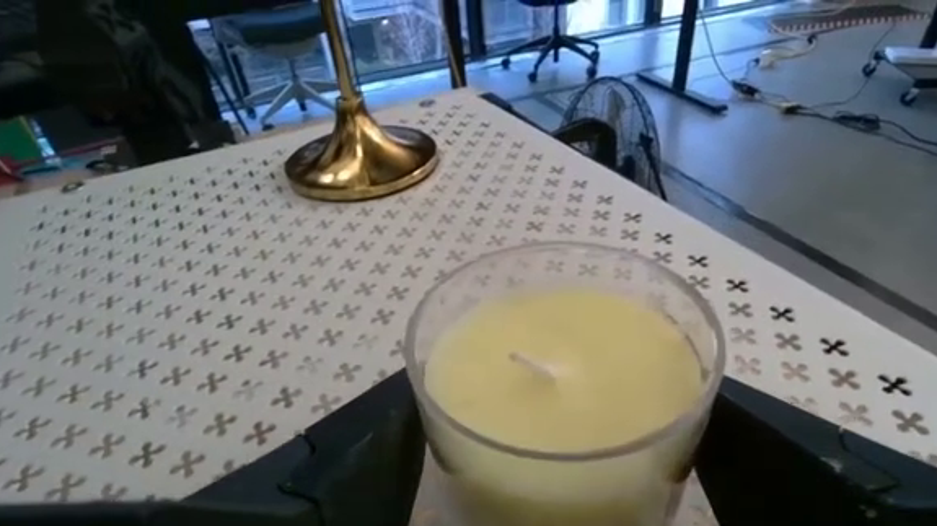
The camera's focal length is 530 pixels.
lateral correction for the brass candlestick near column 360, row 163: Left by 7.4 centimeters
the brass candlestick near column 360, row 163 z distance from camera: 21.6 centimeters
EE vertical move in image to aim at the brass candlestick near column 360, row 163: Up
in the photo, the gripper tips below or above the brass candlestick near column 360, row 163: Below
